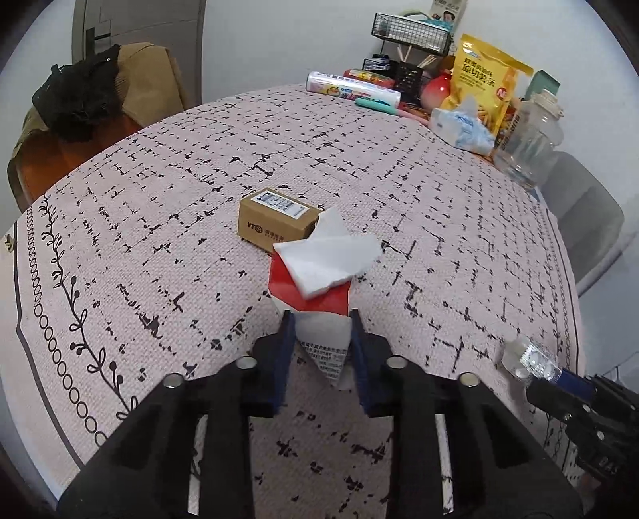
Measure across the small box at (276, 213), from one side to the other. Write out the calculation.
Real span ≈ 3.8 cm
Edge pixels: (262, 248), (285, 195)
Span in the image = √((285 − 262)² + (248 − 195)²) = 58 px
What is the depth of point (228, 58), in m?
1.042
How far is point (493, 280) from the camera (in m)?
0.181
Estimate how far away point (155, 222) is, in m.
0.160
